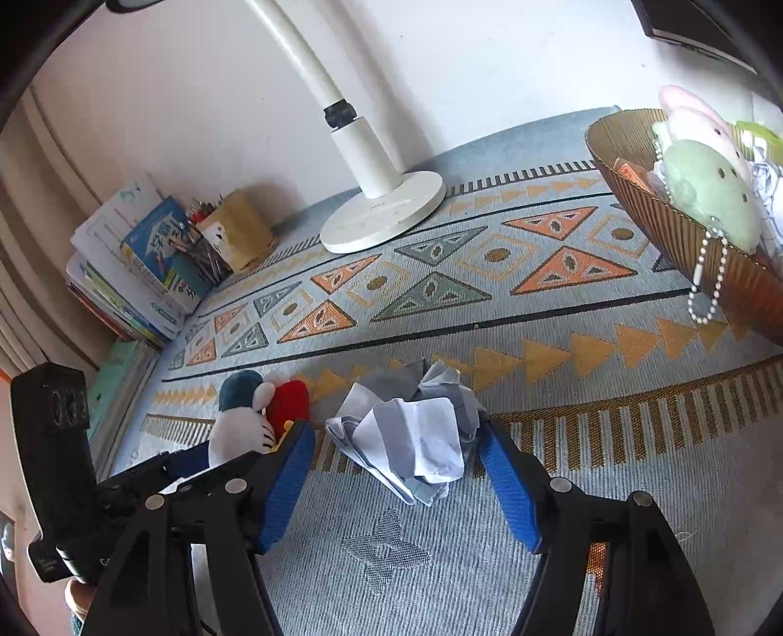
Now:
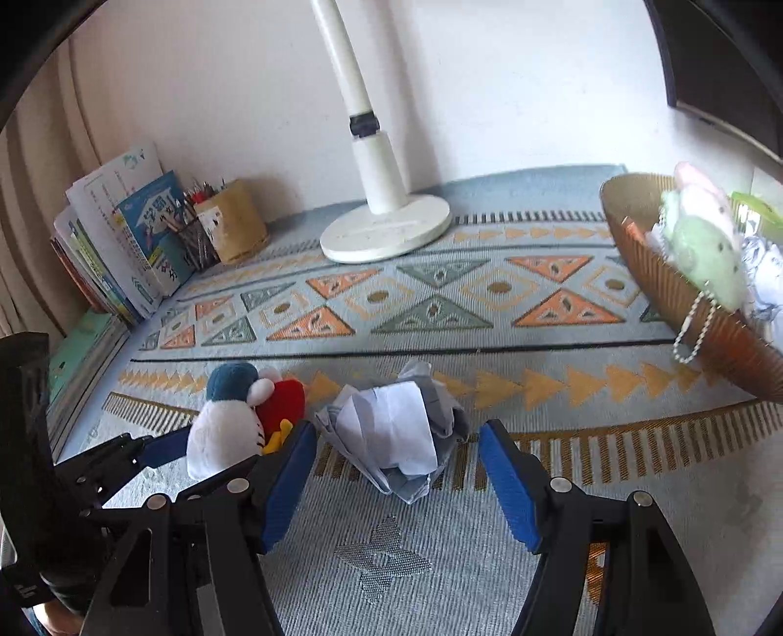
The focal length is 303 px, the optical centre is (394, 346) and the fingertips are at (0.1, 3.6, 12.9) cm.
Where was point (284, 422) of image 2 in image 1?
[288, 423]
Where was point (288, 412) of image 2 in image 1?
[295, 413]
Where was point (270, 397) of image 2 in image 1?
[271, 400]
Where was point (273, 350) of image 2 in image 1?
[283, 352]
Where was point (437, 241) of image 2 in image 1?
[433, 216]
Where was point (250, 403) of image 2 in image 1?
[255, 408]
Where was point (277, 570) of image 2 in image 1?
[290, 564]
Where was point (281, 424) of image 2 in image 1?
[284, 425]
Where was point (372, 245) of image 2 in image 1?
[369, 232]
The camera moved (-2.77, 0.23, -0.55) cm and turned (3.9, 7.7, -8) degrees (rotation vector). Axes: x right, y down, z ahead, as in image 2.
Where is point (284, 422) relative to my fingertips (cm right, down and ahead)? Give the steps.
Same point in image 1: (288, 423)
Lens distortion: small
With the camera's turn undone = (288, 423) rotated by (-3.9, -7.7, 8) degrees = (225, 431)
Parallax in x = 225 − 284 = -59 px
Pixels from centre = 225 − 394 = -169 px
Depth = (focal length × move right − pixels from centre × move ahead) / parallax = (303 × (-2.77) − (-169) × (-0.55)) / (-59) = (-839.31 − 92.95) / (-59) = -932.26 / (-59) = 15.8 cm
Right of the camera ≈ -6.2 cm
Down from the camera ≈ 4.3 cm
From the fingertips = (right, down, depth) − fingertips = (-6.2, 4.3, 15.8) − (0.1, 3.6, 12.9) = (-6.3, 0.7, 2.9) cm
Is that point where the fingertips would close? no
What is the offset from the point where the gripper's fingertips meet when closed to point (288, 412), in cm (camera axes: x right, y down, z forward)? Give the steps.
Same point in image 1: (295, 413)
Lens distortion: small
With the camera's turn undone = (295, 413) rotated by (-3.9, -7.7, 8) degrees = (235, 421)
Parallax in x = 235 − 288 = -53 px
Pixels from centre = 235 − 394 = -159 px
Depth = (focal length × move right − pixels from centre × move ahead) / parallax = (303 × (-2.77) − (-159) × (-0.55)) / (-53) = (-839.31 − 87.45) / (-53) = -926.76 / (-53) = 17.5 cm
Right of the camera ≈ -6.5 cm
Down from the camera ≈ 4.1 cm
From the fingertips = (right, down, depth) − fingertips = (-6.5, 4.1, 17.5) − (0.1, 3.6, 12.9) = (-6.6, 0.5, 4.6) cm
Is that point where the fingertips would close? no
